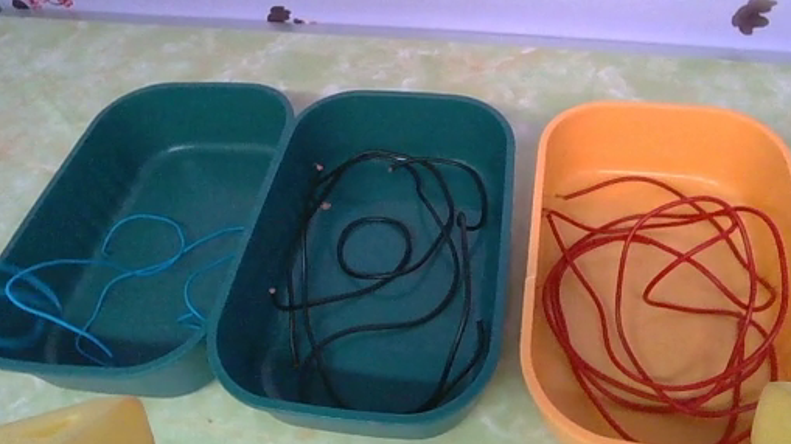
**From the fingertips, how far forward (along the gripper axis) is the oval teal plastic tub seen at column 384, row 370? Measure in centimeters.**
~23.0 centimetres.

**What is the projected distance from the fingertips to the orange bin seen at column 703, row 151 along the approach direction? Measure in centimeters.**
~34.0 centimetres.

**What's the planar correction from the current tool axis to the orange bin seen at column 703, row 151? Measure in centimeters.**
Right 19.0 centimetres, down 9.0 centimetres.

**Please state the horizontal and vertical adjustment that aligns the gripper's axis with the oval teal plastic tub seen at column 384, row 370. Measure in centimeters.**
Left 3.7 centimetres, down 19.5 centimetres.

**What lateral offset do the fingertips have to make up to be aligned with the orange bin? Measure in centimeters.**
Right 19.0 centimetres.

